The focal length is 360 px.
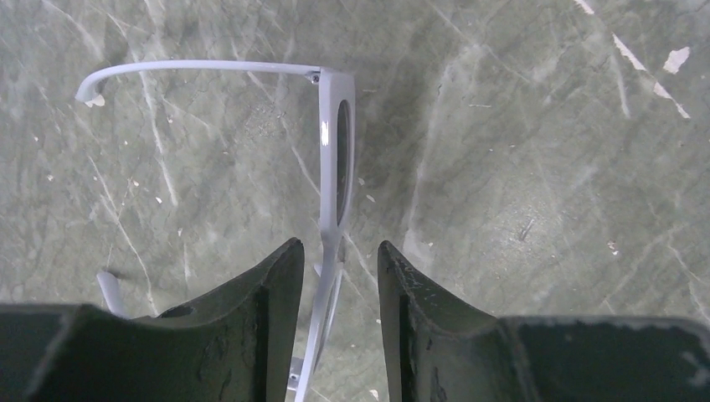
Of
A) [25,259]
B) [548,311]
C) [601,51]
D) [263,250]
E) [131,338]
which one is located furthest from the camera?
[25,259]

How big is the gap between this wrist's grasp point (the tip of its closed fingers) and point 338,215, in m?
0.015

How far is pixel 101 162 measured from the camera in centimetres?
20.0

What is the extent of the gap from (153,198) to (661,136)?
238 mm

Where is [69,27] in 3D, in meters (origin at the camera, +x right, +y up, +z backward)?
(-0.143, 0.088, -0.180)

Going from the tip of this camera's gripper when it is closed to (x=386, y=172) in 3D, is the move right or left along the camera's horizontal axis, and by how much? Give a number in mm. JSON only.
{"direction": "right", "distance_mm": 21}

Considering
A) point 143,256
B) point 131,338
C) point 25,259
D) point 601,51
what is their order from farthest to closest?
point 25,259, point 143,256, point 601,51, point 131,338

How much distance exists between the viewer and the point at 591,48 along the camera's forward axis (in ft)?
0.437

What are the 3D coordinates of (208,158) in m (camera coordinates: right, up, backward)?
(-0.075, 0.023, -0.184)

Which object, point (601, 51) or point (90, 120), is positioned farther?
point (90, 120)

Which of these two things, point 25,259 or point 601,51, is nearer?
point 601,51

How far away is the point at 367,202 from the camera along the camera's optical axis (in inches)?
6.76

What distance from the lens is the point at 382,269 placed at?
123 mm

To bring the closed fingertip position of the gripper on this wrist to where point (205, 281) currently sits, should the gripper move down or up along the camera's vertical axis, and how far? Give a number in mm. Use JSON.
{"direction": "down", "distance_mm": 28}

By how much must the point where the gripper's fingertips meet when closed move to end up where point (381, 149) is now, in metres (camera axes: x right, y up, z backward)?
(0.018, 0.042, -0.013)

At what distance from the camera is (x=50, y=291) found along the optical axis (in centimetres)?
24.3

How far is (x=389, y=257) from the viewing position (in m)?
0.117

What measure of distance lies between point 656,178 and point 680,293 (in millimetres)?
53

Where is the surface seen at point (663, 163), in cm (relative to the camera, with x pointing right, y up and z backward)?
(12.0, 1.5, -13.9)

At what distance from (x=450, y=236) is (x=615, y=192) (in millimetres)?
68

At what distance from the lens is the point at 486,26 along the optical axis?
0.139 meters

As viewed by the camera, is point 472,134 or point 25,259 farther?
point 25,259

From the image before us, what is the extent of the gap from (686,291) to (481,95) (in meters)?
0.120

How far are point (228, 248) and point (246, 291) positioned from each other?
0.117 meters

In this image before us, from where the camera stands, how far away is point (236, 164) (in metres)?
0.181

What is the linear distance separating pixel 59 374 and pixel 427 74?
14.7cm

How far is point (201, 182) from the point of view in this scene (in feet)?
0.622
